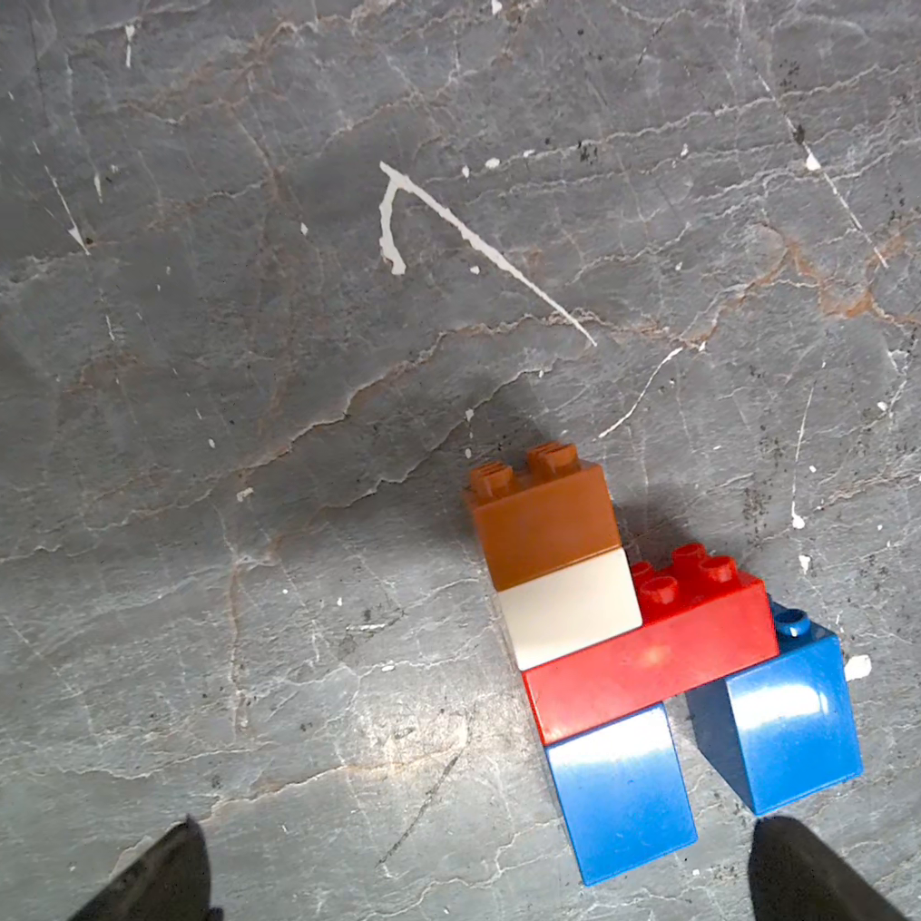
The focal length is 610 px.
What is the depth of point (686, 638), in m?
0.147
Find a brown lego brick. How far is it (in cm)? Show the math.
Position in the image: (540, 512)
Edge pixels: (476, 533), (607, 489)
Size in pixels = sqrt((607 - 476)^2 + (533 - 489)^2) = 138 px
Actual size: about 3.1 cm
Depth = focal length * actual size / size in pixels = 610 * 3.1 / 138 = 13.7 cm
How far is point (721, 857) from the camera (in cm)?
19.4
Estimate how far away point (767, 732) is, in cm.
15.4
